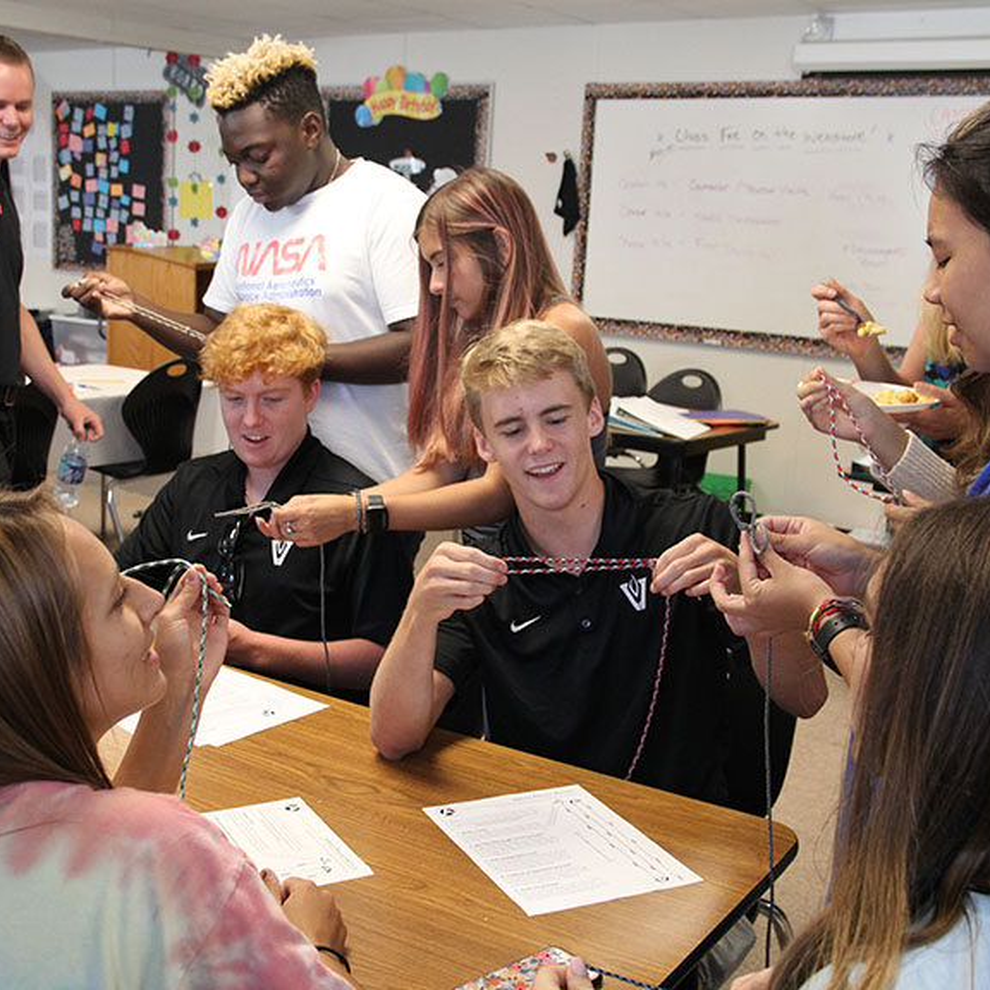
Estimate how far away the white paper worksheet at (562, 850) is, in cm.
148.2
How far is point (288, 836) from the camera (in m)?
1.500
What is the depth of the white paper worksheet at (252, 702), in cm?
193.3
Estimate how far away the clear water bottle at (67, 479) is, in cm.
378.1
